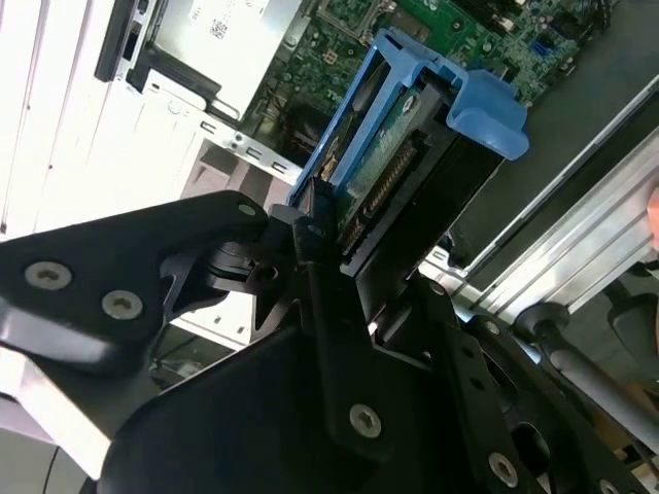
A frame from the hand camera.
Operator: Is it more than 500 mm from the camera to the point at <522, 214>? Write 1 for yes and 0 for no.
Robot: 0
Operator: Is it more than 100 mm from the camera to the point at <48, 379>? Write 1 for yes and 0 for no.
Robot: 0
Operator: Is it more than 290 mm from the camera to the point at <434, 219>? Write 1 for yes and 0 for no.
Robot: 0
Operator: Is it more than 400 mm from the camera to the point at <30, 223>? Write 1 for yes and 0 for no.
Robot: 1
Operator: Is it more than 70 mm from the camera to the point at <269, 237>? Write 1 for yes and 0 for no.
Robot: 1
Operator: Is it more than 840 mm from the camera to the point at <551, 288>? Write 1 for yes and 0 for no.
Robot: 0
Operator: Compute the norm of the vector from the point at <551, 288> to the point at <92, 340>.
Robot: 648 mm
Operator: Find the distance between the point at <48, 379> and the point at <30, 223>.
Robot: 617 mm
